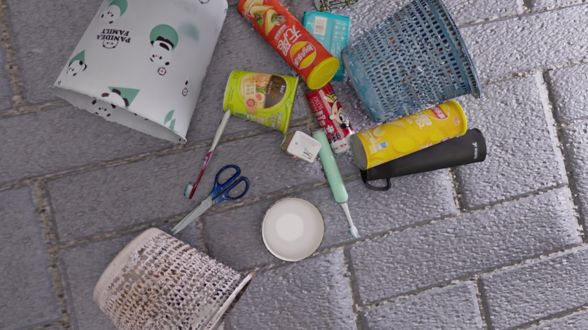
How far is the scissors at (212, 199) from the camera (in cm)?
105.4
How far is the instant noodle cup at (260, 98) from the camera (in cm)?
107.4
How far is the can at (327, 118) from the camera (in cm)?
111.9
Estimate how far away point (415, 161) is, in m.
1.11
